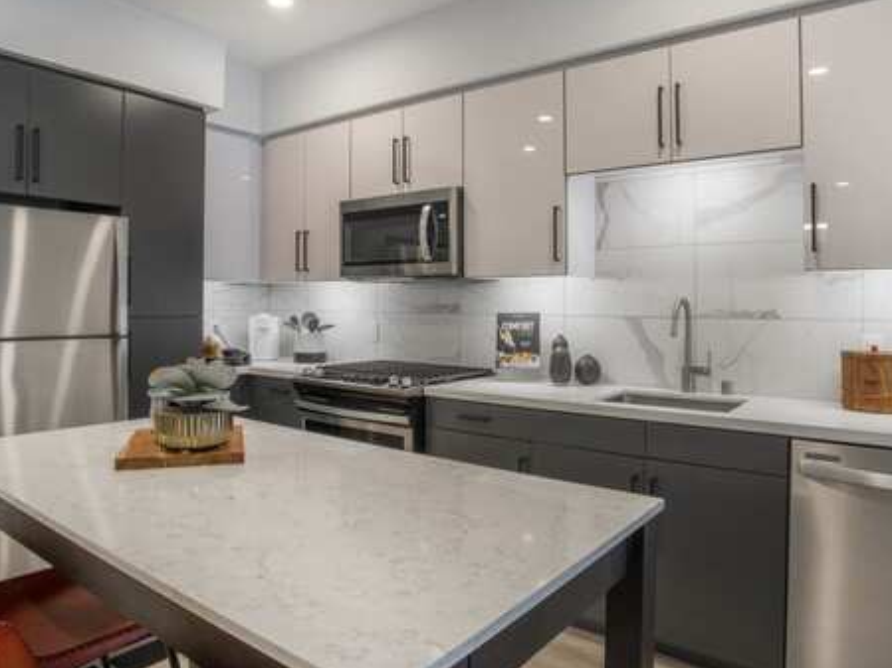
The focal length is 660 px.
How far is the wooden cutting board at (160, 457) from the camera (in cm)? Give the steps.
Edges: (117, 453), (244, 445)
Physical size ≈ 30.5 cm
Size in the image = √((244 - 117)² + (453 - 445)²) = 127 px
Distance = focal length · physical size / size in the image = 660 · 30.5 / 127 = 158.5 cm
